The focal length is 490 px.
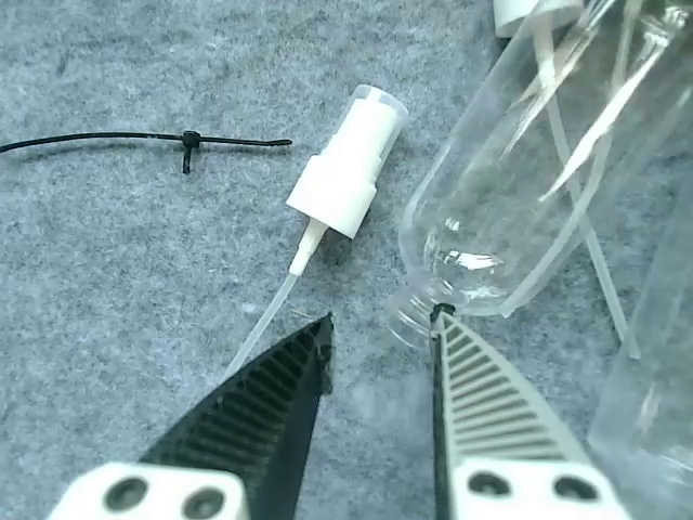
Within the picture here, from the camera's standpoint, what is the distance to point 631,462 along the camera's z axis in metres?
0.141

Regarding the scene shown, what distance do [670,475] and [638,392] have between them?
0.025m

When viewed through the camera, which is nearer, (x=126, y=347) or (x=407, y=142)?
(x=407, y=142)

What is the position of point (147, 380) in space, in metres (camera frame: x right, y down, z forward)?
(-0.070, 0.042, 0.173)

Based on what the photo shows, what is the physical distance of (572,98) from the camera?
14.4 centimetres

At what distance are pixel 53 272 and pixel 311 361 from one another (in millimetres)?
119

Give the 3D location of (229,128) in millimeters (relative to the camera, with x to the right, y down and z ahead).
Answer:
(-40, -45, 167)

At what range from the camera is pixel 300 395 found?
0.356 ft

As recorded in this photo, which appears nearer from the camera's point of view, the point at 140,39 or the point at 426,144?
the point at 426,144

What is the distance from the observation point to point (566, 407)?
14.5cm

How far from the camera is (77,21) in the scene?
0.587 feet

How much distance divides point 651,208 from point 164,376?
16.4 centimetres

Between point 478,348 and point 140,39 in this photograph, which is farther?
point 140,39

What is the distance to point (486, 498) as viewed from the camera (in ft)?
0.229

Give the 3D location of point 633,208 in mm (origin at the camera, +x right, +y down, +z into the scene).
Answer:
(83, -15, 141)

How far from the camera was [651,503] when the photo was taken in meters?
0.140

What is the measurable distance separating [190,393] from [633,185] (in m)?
0.155

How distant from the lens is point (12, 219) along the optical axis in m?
0.185

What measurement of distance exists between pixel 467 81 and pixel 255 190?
76 mm

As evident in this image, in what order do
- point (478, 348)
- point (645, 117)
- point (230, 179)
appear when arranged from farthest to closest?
1. point (230, 179)
2. point (645, 117)
3. point (478, 348)

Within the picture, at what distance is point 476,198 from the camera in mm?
149

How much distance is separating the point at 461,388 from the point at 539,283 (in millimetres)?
63

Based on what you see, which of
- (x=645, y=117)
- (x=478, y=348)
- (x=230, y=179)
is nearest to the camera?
(x=478, y=348)
